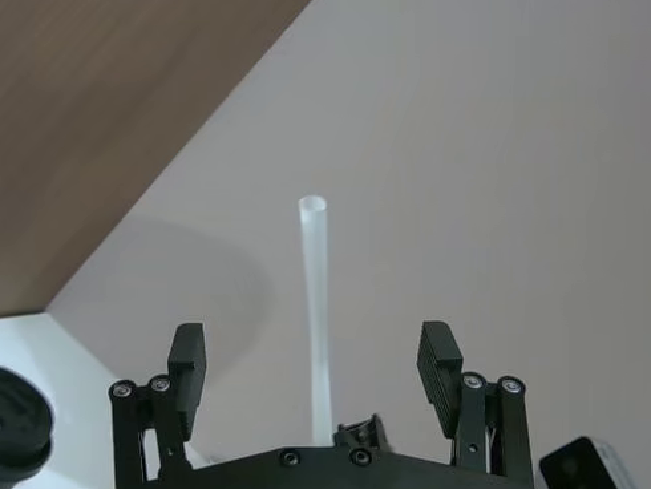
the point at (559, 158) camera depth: 0.714 m.
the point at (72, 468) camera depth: 0.515 m.
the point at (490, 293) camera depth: 0.729 m.
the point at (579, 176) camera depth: 0.710 m.
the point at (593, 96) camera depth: 0.706 m.
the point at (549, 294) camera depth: 0.718 m.
